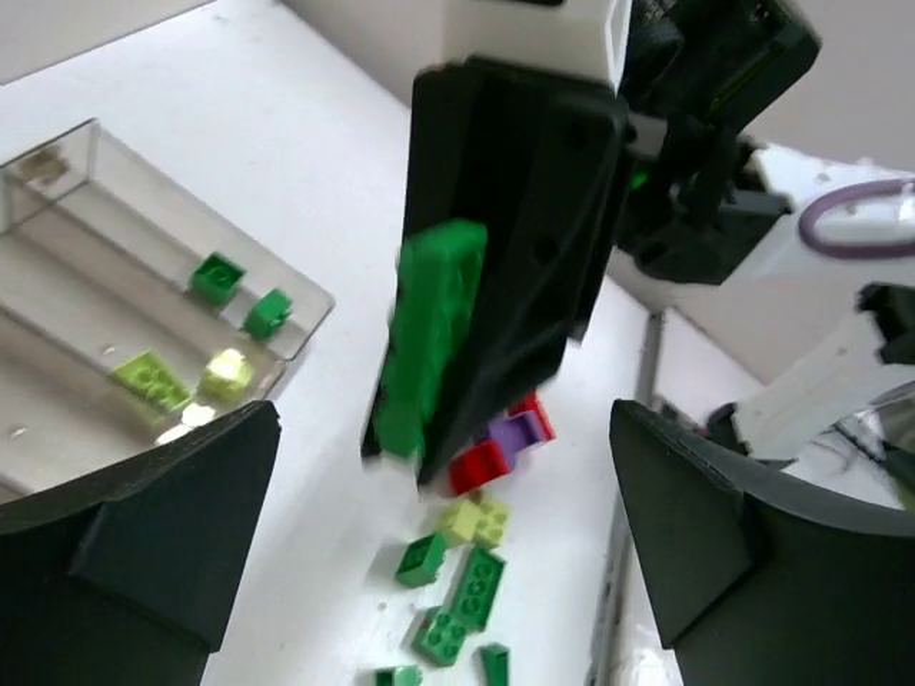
The yellow-green lego at pixel x=459, y=522 is the target; the vertical direction the small green brick at pixel x=443, y=632 needs to travel in the image is up.
The green lego at pixel x=439, y=267 is the target; the vertical direction the small green brick at pixel x=443, y=632 needs to travel in the image is up.
the green lego at pixel x=439, y=267 is the destination; in depth from the camera, the yellow-green lego at pixel x=459, y=522 goes closer
